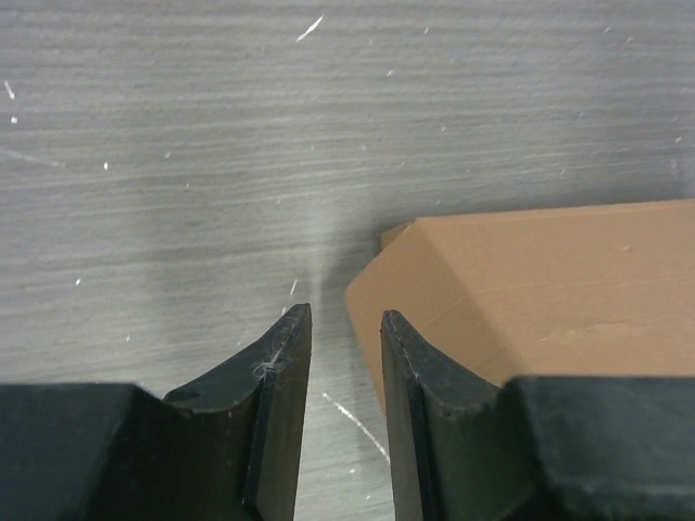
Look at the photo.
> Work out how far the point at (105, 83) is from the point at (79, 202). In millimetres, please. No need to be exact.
75 mm.
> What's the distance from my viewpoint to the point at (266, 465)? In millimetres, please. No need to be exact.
70 mm.
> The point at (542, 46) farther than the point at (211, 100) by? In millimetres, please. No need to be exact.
48 mm.
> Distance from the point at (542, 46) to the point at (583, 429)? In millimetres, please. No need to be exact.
361 mm.
